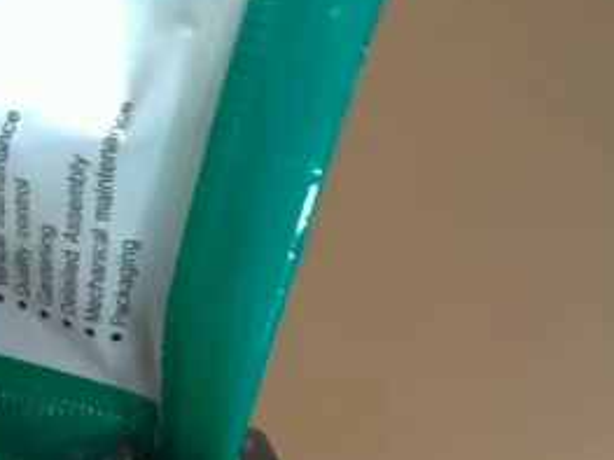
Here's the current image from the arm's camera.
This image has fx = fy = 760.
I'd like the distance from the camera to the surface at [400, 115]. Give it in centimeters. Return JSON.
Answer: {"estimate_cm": 64.1}
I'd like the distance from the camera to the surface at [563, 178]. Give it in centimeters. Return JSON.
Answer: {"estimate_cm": 67.5}
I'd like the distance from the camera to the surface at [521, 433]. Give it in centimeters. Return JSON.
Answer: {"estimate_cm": 82.4}
